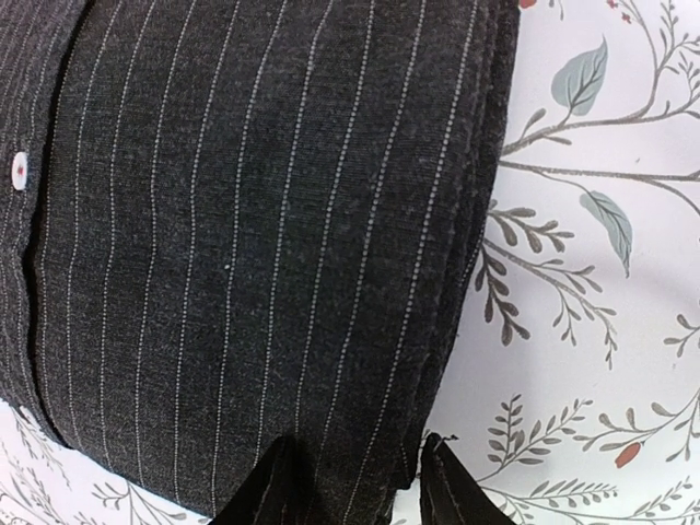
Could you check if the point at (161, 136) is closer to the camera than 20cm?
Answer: yep
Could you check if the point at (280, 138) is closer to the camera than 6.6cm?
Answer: nope
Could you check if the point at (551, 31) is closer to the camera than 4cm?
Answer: nope
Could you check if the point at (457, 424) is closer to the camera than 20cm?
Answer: yep
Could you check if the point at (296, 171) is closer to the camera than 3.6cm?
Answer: nope
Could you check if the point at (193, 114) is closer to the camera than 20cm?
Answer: yep
